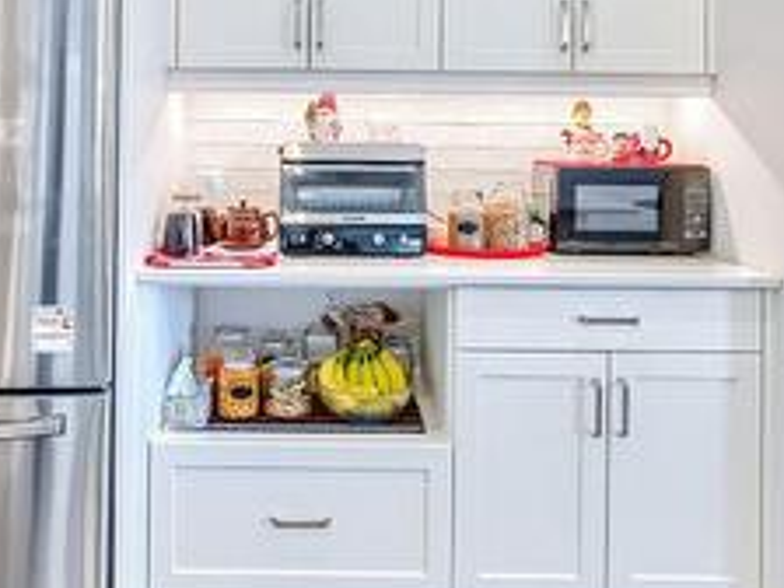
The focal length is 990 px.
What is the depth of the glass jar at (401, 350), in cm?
312.7
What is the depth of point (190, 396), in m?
2.680
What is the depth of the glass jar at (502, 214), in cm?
304.3
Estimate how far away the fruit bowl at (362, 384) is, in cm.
275.2
